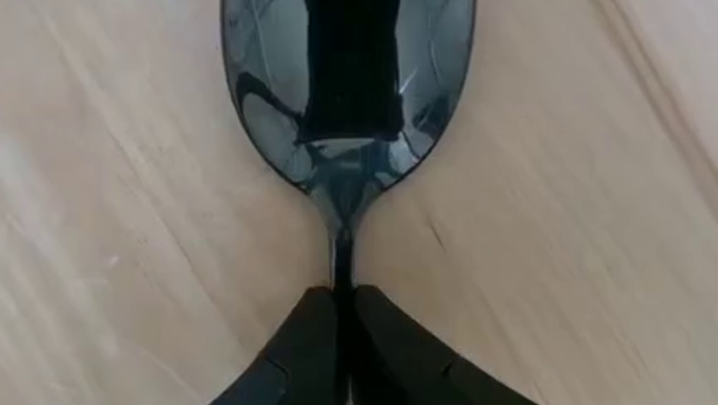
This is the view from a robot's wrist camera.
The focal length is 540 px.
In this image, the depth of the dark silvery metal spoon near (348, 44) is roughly 9 centimeters.
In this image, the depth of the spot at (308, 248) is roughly 10 centimeters.
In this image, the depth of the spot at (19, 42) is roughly 9 centimeters.
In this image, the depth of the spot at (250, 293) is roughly 10 centimeters.
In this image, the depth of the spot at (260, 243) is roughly 10 centimeters.
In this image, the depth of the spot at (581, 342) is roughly 10 centimeters.
